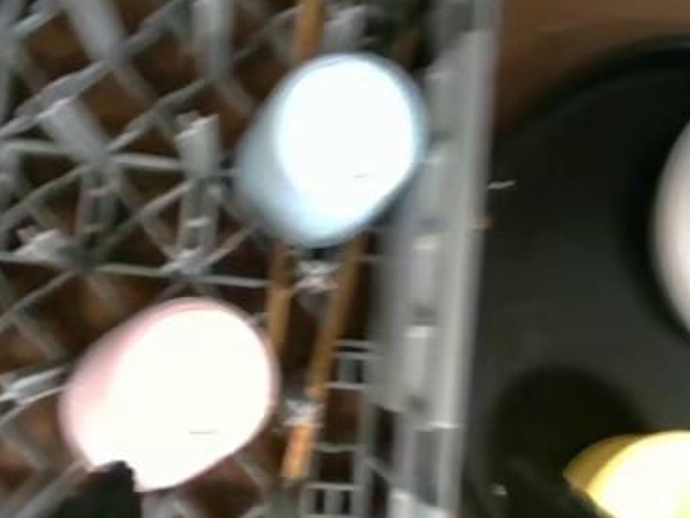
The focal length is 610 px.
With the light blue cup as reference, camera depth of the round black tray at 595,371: farther.
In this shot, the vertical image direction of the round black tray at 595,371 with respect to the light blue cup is down.
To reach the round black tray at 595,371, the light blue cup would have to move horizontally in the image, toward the right.
